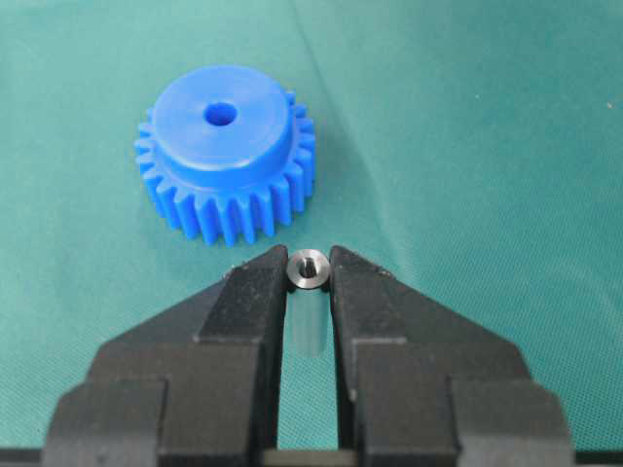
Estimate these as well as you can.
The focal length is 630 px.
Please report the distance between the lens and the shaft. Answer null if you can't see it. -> 14.4 cm.
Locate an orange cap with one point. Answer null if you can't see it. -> null
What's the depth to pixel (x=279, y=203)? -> 27.7 cm.
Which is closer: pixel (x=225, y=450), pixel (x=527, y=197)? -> Pixel (x=225, y=450).
